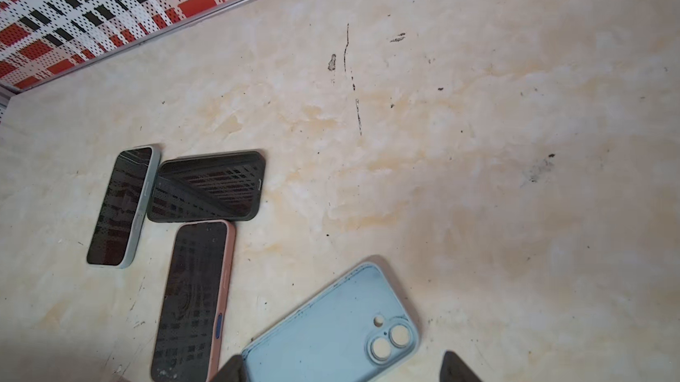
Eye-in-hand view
Is my end effector aligned on the pale blue phone case at (316, 341) inside 2 in?
Options: Yes | No

No

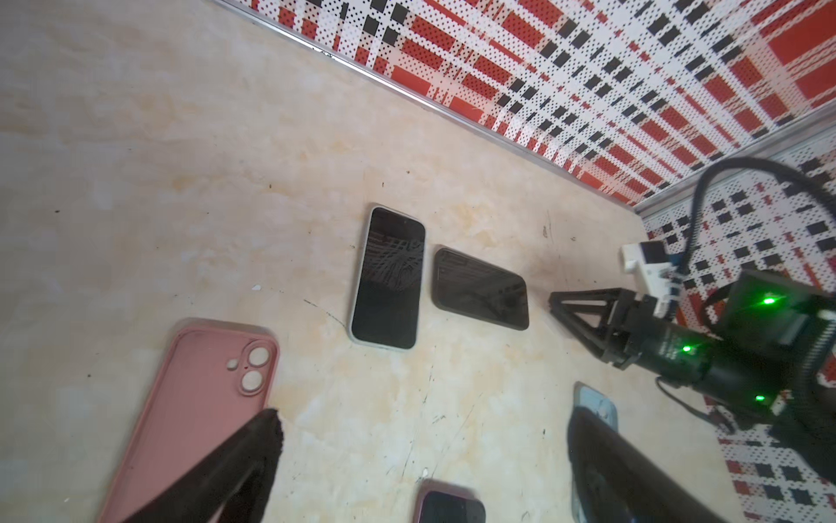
Is my end effector aligned on the pale case at (389, 276) inside 2 in?
Options: No | Yes

No

